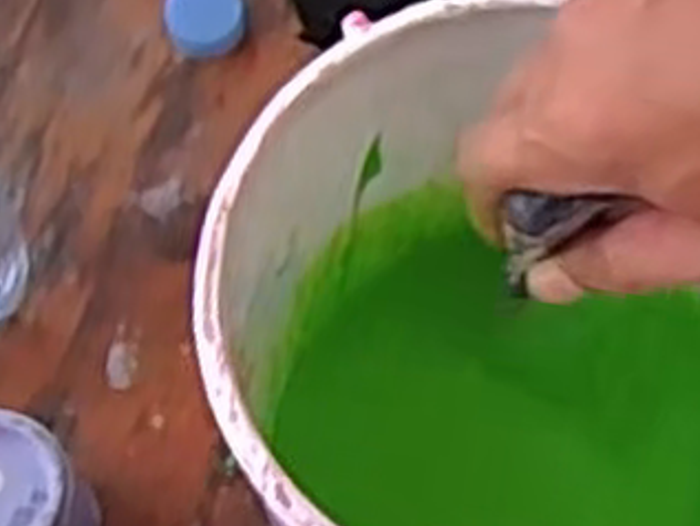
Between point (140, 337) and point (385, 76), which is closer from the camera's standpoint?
point (385, 76)

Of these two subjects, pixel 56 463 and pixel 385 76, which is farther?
pixel 56 463

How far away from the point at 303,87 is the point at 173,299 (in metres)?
0.201

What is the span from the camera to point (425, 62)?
1.592 feet

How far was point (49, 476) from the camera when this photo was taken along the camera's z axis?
1.804 ft

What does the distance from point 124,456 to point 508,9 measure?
238mm

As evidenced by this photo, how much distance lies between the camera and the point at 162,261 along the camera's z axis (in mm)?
648

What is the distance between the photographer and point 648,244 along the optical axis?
0.413 metres

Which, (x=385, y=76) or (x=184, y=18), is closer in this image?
(x=385, y=76)

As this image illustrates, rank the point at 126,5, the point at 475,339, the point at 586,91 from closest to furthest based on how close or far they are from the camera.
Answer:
the point at 586,91, the point at 475,339, the point at 126,5

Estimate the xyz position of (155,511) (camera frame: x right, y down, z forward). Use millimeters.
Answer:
(-70, 90, 597)

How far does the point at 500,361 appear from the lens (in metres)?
0.615

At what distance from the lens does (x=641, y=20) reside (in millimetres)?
380

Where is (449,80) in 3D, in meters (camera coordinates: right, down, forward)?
(0.030, -0.055, 0.500)

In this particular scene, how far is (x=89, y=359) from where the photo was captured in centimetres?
63.1

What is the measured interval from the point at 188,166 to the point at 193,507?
0.451 ft

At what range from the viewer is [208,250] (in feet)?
1.462

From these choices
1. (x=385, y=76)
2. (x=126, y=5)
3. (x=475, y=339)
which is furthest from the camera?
(x=126, y=5)

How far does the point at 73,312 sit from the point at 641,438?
0.221 metres

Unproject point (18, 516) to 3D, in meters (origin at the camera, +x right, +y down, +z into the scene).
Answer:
(-0.109, 0.084, 0.549)

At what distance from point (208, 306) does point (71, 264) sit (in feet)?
0.710

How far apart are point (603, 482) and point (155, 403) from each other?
0.169m

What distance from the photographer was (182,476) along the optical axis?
60.2cm
